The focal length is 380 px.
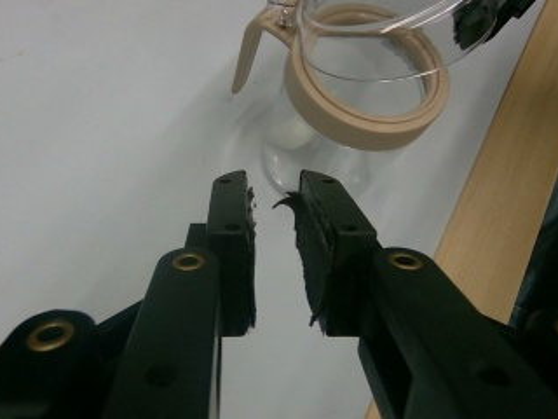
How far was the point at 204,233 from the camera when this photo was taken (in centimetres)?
9.2

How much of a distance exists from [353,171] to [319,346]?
12.1 centimetres

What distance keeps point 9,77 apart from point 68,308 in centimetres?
16.8

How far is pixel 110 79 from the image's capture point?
0.853ft

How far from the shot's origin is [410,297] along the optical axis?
0.068 metres

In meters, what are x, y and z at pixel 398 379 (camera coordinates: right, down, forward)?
(0.021, 0.030, 0.069)

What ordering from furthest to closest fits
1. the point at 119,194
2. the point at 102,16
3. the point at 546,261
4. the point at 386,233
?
the point at 546,261
the point at 102,16
the point at 386,233
the point at 119,194

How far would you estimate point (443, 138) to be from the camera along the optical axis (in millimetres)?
302

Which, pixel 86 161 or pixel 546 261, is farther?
pixel 546 261

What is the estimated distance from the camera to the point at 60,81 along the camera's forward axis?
0.251m

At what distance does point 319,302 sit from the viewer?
0.089 metres

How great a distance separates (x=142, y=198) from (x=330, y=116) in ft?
0.423

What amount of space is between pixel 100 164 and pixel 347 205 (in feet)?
0.632

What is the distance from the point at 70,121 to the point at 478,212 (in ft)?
0.960

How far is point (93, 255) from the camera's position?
21.1 cm

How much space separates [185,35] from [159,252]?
176 millimetres

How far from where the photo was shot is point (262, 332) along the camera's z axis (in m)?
0.215

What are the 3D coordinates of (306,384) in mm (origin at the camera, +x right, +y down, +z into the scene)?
(14, 96, 208)

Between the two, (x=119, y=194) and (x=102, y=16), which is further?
(x=102, y=16)

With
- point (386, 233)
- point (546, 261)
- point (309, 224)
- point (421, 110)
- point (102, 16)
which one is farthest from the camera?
point (546, 261)

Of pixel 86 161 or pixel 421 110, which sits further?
pixel 86 161

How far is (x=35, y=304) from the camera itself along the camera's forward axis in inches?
7.66

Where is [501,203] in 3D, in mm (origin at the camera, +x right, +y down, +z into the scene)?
(163, -4, 293)
